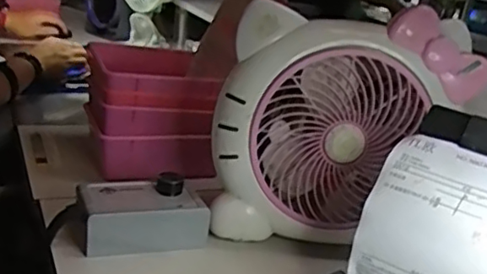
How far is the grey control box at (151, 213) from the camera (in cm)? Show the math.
Edge pixels: (81, 220), (209, 210)
Physical size ≈ 13.9 cm
Size in the image = sqrt((209 - 81)^2 + (220 - 210)^2) = 128 px
Focal length ≈ 600 px
Distance from the camera = focal length * physical size / size in the image = 600 * 13.9 / 128 = 65.2 cm
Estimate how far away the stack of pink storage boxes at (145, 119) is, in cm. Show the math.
Edge pixels: (153, 48), (153, 178)
Physical size ≈ 17.6 cm
Size in the image = 178 - 48 = 130 px
Distance from the camera = focal length * physical size / size in the image = 600 * 17.6 / 130 = 81.2 cm
